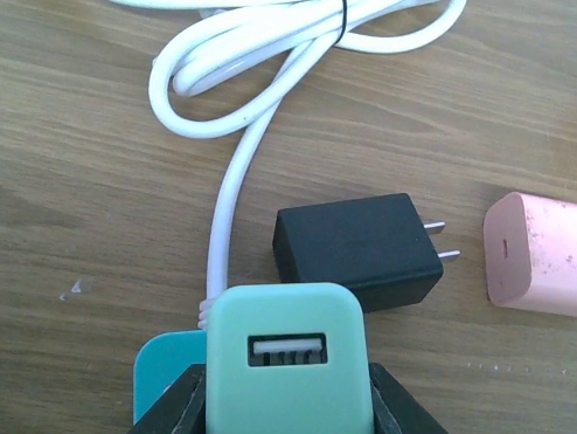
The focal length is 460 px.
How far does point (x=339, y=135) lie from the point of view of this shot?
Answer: 20.1 cm
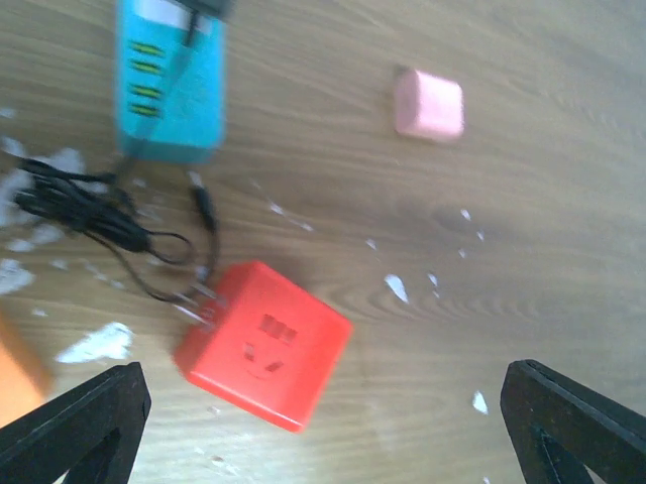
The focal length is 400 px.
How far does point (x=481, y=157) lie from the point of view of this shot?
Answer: 33.5 cm
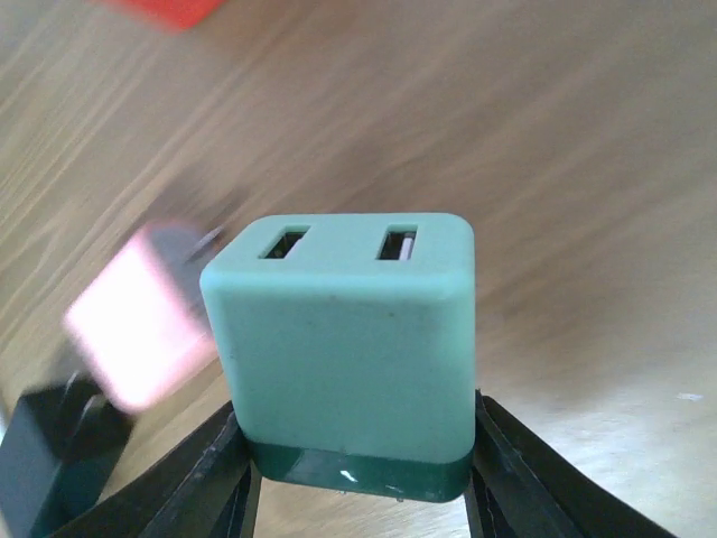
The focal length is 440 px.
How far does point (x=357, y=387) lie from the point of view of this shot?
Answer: 6.6 cm
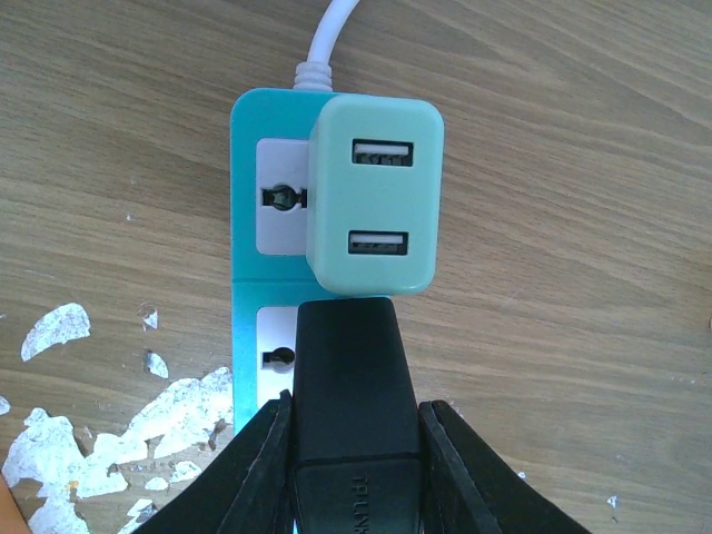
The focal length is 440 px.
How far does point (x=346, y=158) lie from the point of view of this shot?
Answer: 8.5 cm
